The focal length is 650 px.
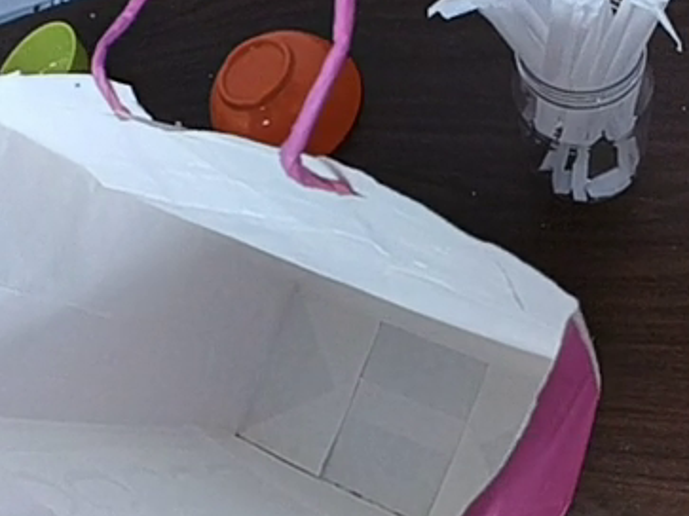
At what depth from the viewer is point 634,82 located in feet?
0.869

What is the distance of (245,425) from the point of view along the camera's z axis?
1.350ft

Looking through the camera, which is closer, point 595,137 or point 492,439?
point 595,137

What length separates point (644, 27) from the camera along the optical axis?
0.212m

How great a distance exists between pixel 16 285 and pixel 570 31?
0.711ft

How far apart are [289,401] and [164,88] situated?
0.968 ft

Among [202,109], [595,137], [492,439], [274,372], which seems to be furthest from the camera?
[202,109]

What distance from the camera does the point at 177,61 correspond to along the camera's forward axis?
1.765 ft

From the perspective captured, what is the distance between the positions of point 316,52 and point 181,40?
177 millimetres

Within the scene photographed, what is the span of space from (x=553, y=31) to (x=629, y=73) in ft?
0.203

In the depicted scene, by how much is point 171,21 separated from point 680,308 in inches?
19.14

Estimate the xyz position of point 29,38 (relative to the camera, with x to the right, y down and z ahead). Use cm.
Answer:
(-31.1, -21.3, 55.9)

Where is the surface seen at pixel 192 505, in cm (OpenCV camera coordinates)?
(-6.9, 10.5, 26.1)

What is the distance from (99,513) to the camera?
21.5cm

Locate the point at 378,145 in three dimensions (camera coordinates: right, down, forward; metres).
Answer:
(0.023, -0.077, 0.439)

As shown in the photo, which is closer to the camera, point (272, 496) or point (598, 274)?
point (272, 496)

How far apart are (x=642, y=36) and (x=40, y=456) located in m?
0.283

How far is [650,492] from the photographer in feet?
1.033

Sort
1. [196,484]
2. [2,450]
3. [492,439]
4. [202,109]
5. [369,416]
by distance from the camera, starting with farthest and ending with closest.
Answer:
1. [202,109]
2. [369,416]
3. [492,439]
4. [196,484]
5. [2,450]

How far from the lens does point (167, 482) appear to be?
26.8 centimetres

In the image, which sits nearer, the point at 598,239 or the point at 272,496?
the point at 272,496

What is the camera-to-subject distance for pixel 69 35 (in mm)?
535

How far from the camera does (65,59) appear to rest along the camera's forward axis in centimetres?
56.1
